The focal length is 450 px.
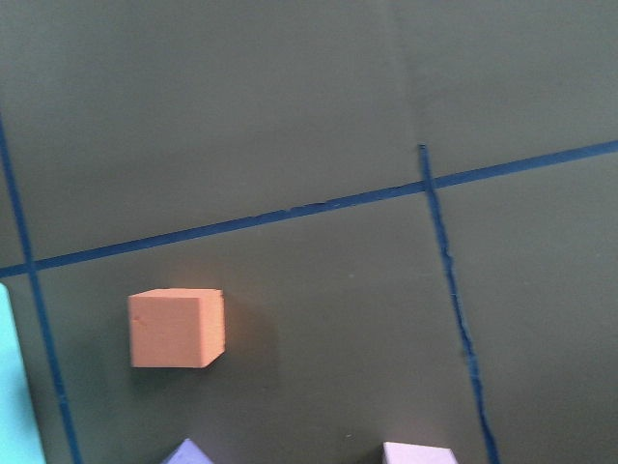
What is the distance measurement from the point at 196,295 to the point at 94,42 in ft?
0.891

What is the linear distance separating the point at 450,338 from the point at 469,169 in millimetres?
157

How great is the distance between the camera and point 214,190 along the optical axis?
0.432m

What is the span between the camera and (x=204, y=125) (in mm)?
432

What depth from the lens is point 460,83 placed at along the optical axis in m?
0.411

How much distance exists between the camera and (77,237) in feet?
1.459

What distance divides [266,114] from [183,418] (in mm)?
304

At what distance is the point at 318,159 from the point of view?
42.3cm

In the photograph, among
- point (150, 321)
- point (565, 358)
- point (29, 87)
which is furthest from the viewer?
point (29, 87)

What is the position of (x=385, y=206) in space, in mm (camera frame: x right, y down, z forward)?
(71, -26, 418)

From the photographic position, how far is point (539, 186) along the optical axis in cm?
40.7

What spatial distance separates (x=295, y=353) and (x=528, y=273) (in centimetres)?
22.7

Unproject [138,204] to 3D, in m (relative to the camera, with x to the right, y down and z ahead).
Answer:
(-0.167, -0.029, 0.439)

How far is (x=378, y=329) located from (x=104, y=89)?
35.2cm

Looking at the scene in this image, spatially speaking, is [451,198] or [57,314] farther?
[57,314]

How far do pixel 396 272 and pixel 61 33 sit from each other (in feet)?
1.320

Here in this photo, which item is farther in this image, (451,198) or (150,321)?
(451,198)

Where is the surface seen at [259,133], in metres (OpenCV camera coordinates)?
(-0.048, -0.096, 0.427)

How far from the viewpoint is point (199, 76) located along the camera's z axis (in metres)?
0.432

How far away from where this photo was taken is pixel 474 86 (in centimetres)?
41.0

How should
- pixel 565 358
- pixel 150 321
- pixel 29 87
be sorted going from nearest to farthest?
pixel 150 321
pixel 565 358
pixel 29 87

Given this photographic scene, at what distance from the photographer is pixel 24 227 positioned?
1.473ft
